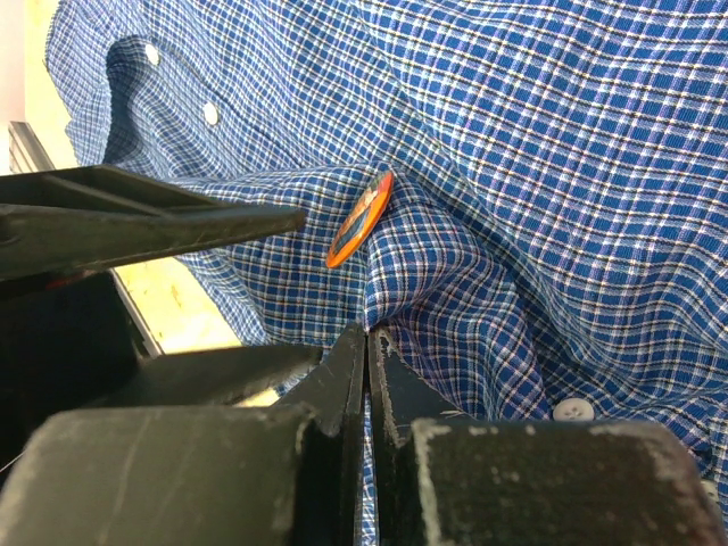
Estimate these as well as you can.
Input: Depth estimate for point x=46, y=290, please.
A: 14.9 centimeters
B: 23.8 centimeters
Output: A
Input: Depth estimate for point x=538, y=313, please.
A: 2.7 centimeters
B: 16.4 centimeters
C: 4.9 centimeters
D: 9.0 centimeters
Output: B
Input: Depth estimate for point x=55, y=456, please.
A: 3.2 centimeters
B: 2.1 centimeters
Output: A
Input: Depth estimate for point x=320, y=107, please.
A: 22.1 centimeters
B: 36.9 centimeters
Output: A
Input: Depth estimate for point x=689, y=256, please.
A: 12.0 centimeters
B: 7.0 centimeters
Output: A
